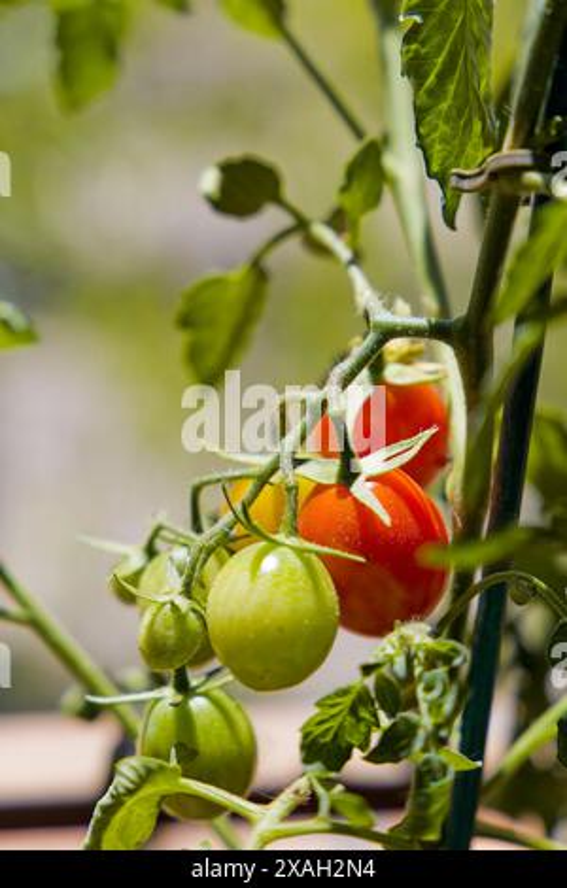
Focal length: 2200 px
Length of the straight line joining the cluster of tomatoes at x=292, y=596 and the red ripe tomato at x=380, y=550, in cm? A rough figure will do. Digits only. 5
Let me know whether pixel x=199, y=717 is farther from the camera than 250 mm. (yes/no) Yes.
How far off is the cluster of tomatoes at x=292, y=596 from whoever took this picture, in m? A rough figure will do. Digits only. 0.50
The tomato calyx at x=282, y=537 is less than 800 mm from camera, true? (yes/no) Yes.
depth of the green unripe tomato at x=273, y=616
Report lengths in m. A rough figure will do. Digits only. 0.50
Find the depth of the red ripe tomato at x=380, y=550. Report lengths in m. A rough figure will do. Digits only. 0.55
